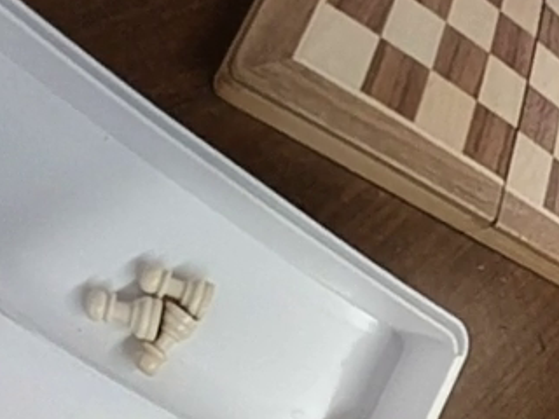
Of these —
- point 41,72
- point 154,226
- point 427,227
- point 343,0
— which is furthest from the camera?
point 427,227

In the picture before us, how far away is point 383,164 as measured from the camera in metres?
0.252

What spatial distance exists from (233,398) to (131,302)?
0.057 meters

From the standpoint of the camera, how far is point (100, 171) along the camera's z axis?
22.3 cm

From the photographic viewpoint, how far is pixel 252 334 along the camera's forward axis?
9.36 inches

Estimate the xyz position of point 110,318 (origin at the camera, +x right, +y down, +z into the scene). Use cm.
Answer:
(-6.4, 4.0, 21.3)

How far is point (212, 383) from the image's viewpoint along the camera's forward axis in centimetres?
22.8

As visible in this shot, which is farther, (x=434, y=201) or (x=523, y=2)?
(x=523, y=2)

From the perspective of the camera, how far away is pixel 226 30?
10.04 inches

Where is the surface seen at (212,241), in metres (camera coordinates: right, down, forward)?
(-0.027, 0.013, 0.237)

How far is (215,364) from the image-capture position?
0.230 m

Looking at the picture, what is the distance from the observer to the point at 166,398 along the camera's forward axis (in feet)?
0.724

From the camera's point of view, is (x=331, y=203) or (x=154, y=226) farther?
(x=331, y=203)

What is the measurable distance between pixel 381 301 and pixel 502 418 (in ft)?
0.389

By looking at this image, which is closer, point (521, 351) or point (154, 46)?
point (154, 46)

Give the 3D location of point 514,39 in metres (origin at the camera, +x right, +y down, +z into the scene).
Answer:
(0.125, -0.093, 0.291)

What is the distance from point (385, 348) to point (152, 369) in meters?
0.107

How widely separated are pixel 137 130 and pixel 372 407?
6.16 inches

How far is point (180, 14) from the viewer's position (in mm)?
248

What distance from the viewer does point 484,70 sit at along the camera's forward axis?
27.8 centimetres

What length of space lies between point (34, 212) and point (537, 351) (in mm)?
264

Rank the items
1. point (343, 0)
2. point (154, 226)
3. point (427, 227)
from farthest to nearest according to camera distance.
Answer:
point (427, 227) > point (343, 0) > point (154, 226)

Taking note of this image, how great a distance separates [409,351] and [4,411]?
0.571ft
